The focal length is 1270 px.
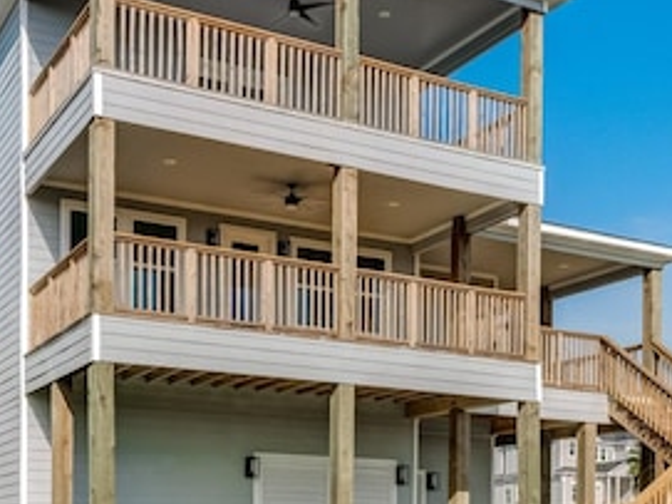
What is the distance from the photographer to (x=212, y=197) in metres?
19.5

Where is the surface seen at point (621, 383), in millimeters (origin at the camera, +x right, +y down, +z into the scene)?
(4980, 2297, 22434)

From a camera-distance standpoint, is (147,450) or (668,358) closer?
(147,450)

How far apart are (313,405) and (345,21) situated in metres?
6.15

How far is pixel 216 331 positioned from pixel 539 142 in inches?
251

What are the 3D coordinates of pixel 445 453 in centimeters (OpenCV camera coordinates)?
(189, 349, 2220)

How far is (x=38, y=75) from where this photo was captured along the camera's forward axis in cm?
1875

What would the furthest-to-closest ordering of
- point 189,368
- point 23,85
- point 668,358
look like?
point 668,358 > point 23,85 > point 189,368

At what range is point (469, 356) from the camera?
1855cm

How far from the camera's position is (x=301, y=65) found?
17708 mm

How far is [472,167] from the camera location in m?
19.0

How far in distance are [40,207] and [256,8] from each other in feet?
15.4

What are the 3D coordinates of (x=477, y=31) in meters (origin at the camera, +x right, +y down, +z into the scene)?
(2.32, -3.63, 21.01)

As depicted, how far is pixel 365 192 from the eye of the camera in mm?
19183

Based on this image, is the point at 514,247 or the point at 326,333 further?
the point at 514,247

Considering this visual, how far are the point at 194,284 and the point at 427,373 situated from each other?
3768mm

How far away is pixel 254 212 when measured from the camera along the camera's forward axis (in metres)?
20.2

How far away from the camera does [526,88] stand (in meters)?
19.8

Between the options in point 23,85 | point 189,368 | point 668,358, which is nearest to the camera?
point 189,368

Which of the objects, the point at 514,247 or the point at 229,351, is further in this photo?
the point at 514,247

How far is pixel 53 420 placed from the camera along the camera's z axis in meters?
17.0

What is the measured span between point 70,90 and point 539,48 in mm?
7309

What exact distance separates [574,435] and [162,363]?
35.0 ft
